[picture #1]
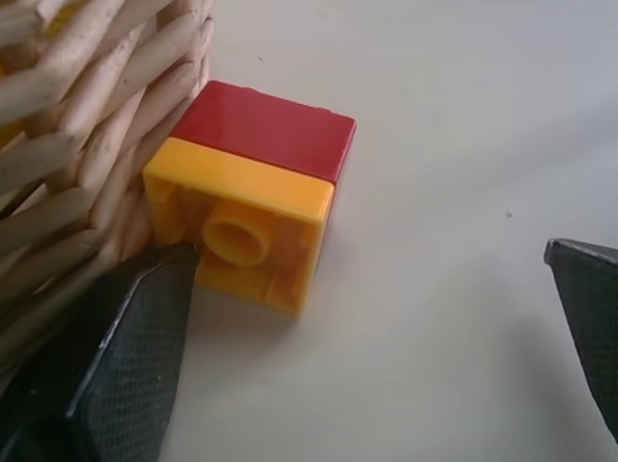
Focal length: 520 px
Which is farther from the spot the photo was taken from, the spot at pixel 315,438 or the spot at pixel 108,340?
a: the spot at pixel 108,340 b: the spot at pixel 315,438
b: the spot at pixel 315,438
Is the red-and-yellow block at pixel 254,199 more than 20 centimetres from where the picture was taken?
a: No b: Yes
a: No
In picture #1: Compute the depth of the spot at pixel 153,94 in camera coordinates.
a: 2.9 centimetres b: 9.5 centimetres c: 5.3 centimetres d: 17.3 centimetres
b: 9.5 centimetres
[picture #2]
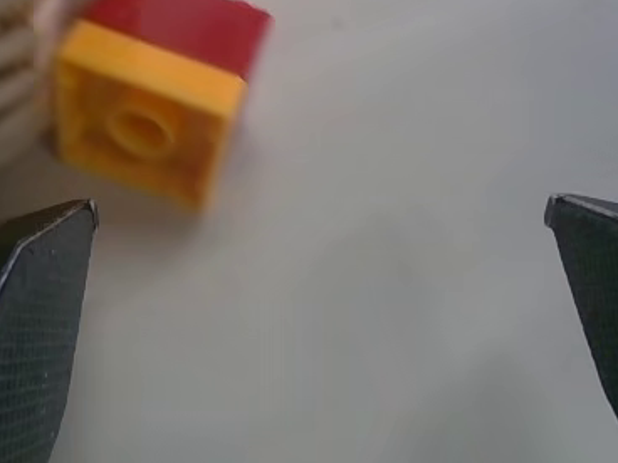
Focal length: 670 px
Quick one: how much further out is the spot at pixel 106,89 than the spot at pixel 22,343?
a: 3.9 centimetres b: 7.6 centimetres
a: 3.9 centimetres
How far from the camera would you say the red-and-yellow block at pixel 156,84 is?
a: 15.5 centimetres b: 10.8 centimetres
b: 10.8 centimetres
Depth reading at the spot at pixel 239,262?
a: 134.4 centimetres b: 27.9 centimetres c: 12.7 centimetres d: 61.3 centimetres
c: 12.7 centimetres
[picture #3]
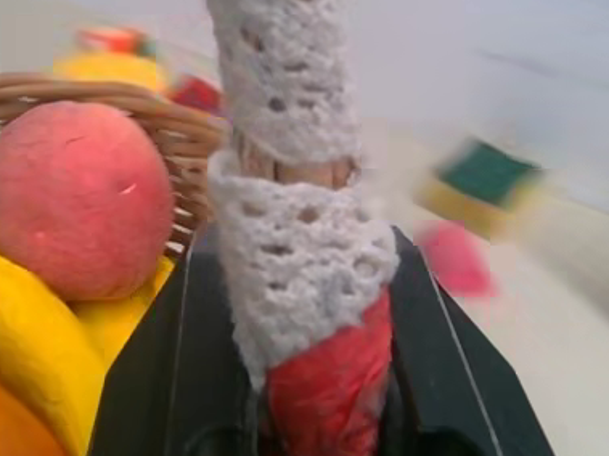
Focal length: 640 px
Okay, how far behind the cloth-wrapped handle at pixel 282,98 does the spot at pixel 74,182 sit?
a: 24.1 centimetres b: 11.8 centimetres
b: 11.8 centimetres
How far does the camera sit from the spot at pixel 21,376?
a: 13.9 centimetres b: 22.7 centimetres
a: 13.9 centimetres
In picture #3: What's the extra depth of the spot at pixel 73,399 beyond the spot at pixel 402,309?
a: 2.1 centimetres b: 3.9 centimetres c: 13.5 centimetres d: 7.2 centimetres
d: 7.2 centimetres
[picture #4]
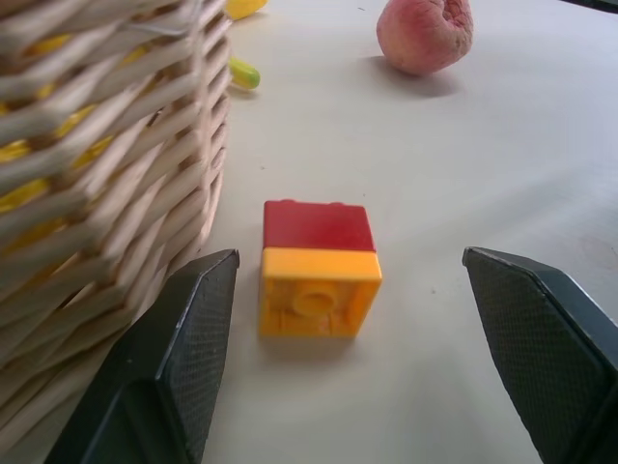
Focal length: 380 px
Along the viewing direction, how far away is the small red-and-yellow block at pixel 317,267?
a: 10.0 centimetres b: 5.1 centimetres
a: 10.0 centimetres
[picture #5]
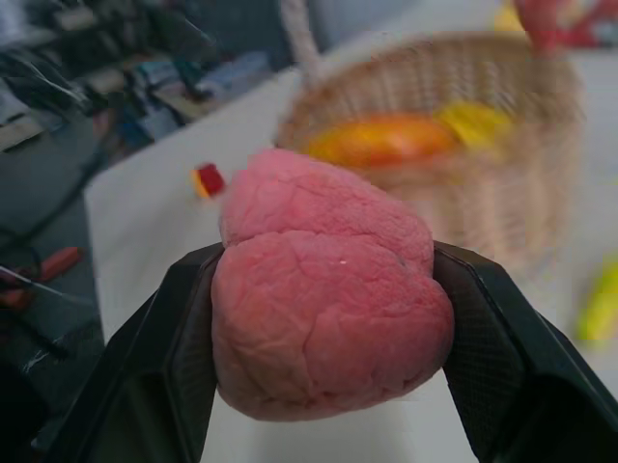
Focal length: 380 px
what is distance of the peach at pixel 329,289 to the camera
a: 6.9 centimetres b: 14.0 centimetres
a: 6.9 centimetres
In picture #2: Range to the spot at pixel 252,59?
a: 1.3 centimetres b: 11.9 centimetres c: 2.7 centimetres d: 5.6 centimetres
b: 11.9 centimetres
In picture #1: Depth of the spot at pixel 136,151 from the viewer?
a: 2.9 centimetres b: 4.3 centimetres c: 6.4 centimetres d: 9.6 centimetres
d: 9.6 centimetres
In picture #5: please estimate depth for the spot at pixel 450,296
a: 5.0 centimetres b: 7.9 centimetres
b: 7.9 centimetres
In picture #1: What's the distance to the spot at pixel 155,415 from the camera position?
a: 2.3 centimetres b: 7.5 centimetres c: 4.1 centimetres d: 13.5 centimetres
b: 7.5 centimetres
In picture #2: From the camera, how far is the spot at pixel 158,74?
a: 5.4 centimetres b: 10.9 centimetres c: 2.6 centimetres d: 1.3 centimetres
b: 10.9 centimetres
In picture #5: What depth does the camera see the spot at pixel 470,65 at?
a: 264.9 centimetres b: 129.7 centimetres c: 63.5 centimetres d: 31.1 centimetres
d: 31.1 centimetres
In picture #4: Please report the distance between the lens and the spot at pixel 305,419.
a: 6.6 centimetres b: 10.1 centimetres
b: 10.1 centimetres
